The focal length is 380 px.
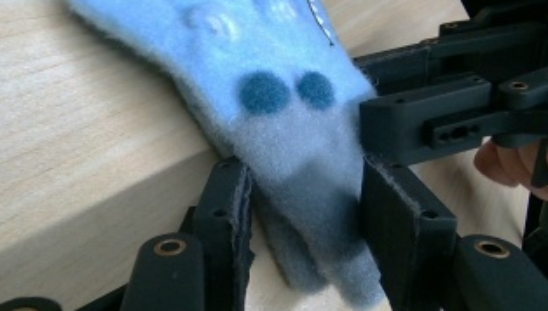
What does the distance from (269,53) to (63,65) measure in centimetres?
5.0

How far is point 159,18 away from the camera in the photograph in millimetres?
86

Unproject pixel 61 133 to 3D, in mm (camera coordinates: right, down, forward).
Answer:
(-49, -5, 86)

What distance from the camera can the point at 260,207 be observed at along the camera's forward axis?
97mm

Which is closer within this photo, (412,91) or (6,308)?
(6,308)

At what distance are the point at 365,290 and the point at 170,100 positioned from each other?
0.07 meters

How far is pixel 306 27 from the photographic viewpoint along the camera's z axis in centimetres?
11.6

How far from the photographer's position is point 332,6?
0.19m

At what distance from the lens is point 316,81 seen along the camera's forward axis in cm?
10.4

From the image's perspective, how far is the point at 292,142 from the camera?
0.304 ft

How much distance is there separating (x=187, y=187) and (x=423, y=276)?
0.207 ft

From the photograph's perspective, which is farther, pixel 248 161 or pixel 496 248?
pixel 248 161

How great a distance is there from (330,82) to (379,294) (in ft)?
0.19

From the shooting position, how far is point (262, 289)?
10.9cm

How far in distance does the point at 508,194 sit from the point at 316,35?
231mm

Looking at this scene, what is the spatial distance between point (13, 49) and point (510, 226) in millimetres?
290

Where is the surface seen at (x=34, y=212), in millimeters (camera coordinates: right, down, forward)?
(-50, 12, 78)

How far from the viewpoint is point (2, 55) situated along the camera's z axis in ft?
0.27

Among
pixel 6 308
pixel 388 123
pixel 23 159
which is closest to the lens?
pixel 6 308

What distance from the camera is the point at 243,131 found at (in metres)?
0.09

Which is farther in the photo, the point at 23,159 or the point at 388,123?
the point at 388,123

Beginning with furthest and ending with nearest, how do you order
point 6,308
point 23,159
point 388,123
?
point 388,123
point 23,159
point 6,308

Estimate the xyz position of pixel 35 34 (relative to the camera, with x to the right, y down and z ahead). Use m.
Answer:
(-0.056, -0.029, 0.089)
